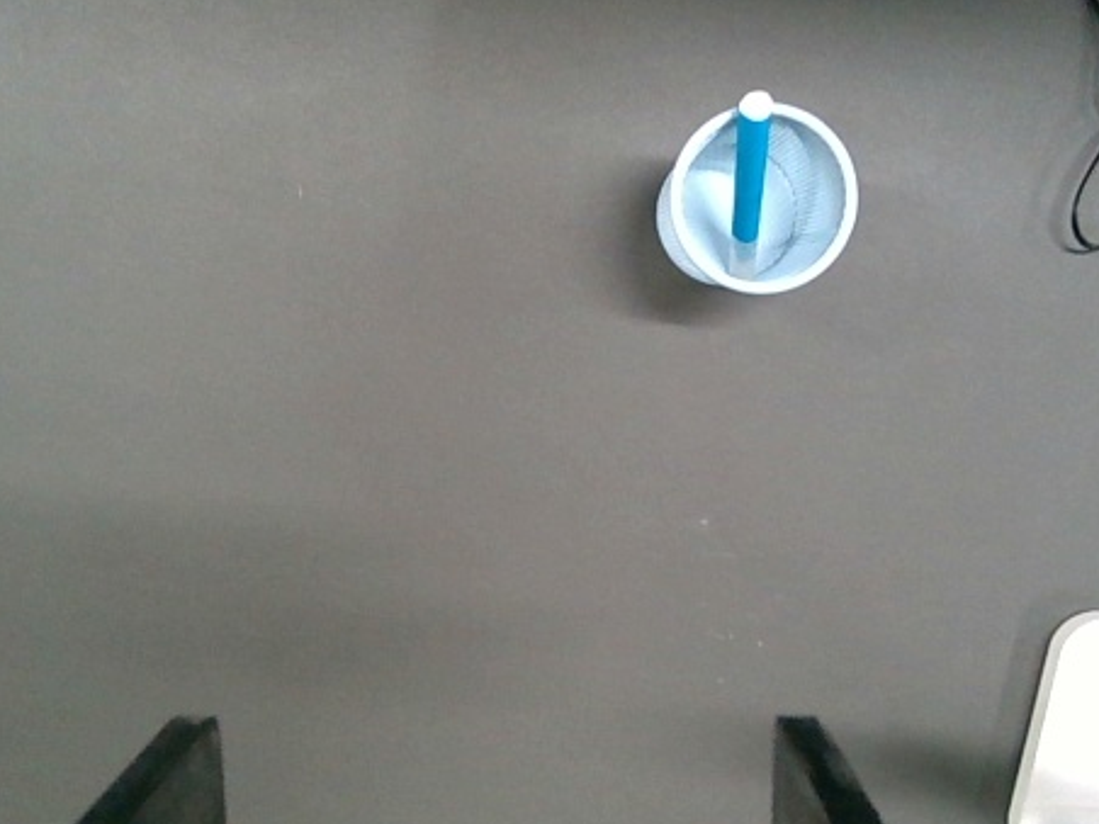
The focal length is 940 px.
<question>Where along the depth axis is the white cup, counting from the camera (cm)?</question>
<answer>50.2</answer>
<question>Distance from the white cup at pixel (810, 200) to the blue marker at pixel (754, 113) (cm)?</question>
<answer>9.1</answer>
